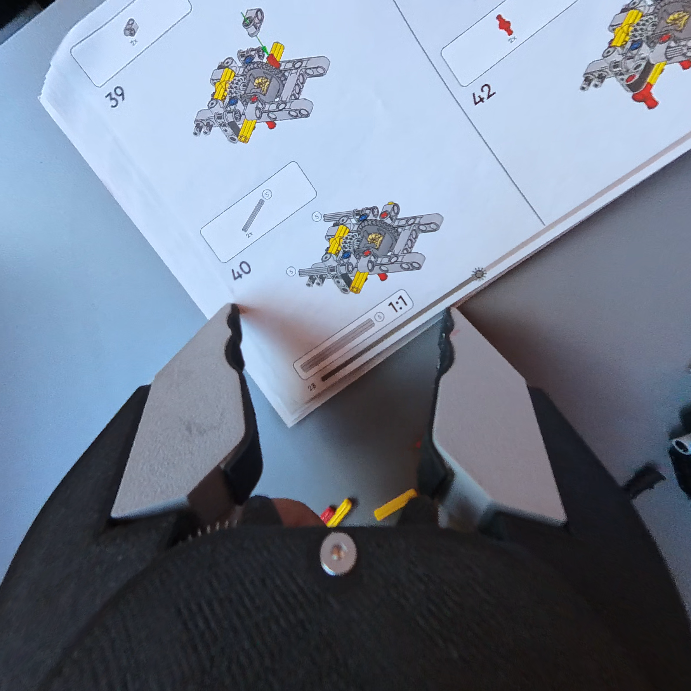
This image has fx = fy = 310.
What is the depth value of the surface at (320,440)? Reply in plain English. About 15.7 centimetres.
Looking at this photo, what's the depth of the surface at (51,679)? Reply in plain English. Its depth is about 4.0 centimetres.
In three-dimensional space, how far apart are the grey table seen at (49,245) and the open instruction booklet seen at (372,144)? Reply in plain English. About 15.4 centimetres.
